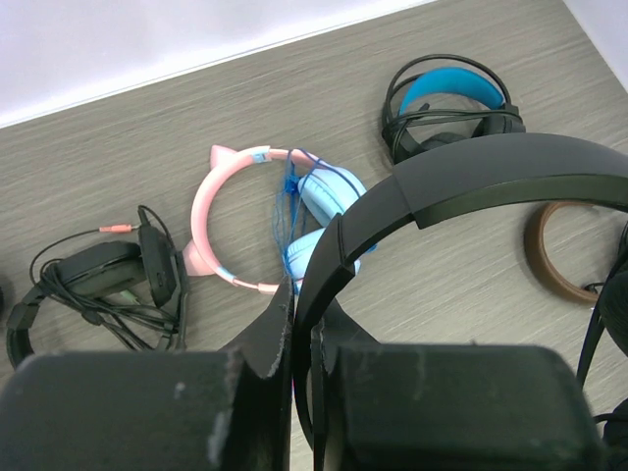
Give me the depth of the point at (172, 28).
About 47.0 cm
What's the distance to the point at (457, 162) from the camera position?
About 8.5 cm
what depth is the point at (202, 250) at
About 43.4 cm
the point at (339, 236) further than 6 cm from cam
Yes
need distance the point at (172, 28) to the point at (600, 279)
About 63.7 cm
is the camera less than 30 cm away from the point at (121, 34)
No
